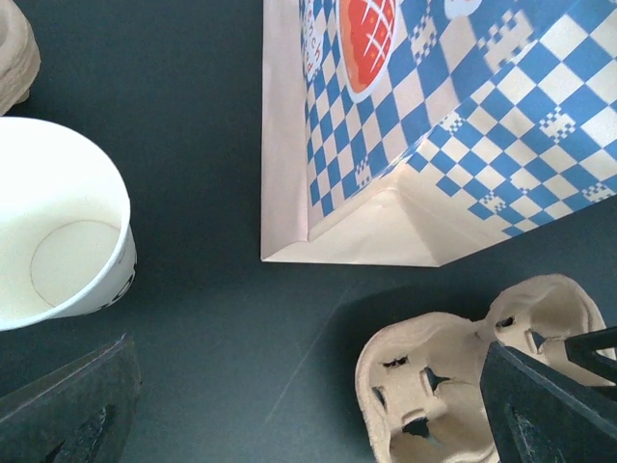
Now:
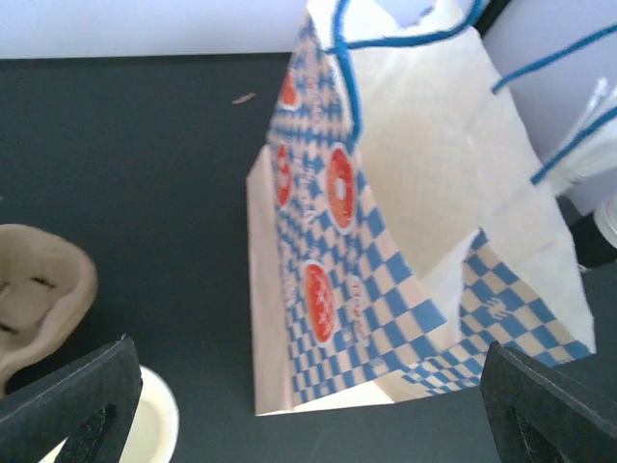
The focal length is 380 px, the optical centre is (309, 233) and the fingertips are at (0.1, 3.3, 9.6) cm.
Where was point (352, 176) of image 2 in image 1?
out of view
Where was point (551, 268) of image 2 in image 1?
out of view
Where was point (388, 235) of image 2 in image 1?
out of view
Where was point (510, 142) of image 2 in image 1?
out of view
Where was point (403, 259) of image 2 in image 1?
out of view
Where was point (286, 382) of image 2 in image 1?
[302, 202]
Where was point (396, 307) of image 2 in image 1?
out of view
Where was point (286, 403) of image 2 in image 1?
[301, 233]
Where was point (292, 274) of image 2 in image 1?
[319, 14]
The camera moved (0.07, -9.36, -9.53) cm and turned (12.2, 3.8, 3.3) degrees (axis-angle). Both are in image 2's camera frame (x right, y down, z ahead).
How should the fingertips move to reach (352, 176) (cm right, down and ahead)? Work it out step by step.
In image 1: out of view, so can't triangulate
Depth by eye ≈ 19.5 cm
Right of the camera = (x - centre x) × depth / focal length = (352 - 309) × 19.5 / 380 = 2.2 cm
Down from the camera = (y - centre y) × depth / focal length = (176 - 233) × 19.5 / 380 = -2.9 cm
From the fingertips = (right, down, depth) - fingertips = (2.2, -2.9, 19.5) - (0.1, 3.3, 9.6) = (2.1, -6.2, 9.9) cm
Between the fingers? no
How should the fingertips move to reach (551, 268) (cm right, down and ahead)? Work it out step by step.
In image 1: out of view, so can't triangulate
Depth by eye ≈ 20.6 cm
Right of the camera ≈ 13.3 cm
Down from the camera ≈ 1.9 cm
From the fingertips = (right, down, depth) - fingertips = (13.3, 1.9, 20.6) - (0.1, 3.3, 9.6) = (13.2, -1.4, 11.0) cm
Between the fingers? no
